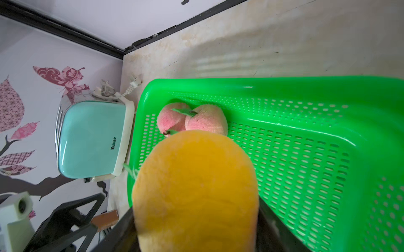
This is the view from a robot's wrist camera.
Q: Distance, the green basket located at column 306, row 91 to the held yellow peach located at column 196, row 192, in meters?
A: 0.119 meters
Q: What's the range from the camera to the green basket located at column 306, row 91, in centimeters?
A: Maybe 11.9 centimeters.
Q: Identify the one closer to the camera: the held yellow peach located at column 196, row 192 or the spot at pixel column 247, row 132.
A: The held yellow peach located at column 196, row 192, I think.
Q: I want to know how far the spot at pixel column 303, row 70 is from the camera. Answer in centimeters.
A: It's 19.6 centimeters away.
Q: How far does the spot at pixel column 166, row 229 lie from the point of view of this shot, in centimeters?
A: 6.5 centimeters or so.
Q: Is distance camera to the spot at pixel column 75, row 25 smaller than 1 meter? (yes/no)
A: yes
